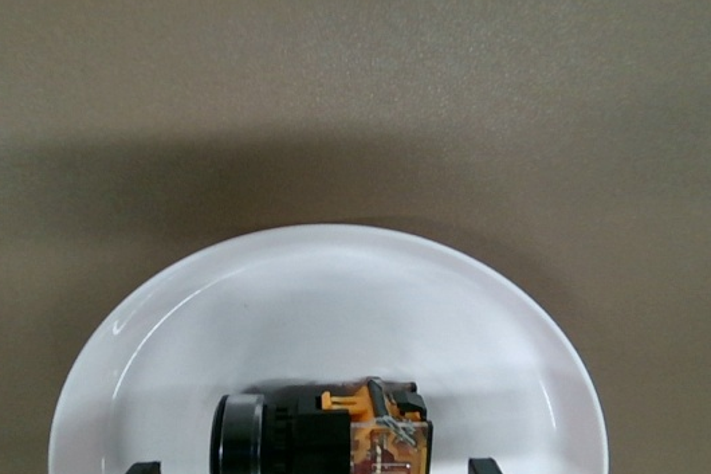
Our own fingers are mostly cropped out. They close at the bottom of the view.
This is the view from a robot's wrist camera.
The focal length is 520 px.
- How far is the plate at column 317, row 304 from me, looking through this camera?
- About 0.168 m.
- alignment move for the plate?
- Right 0.001 m; up 0.051 m.
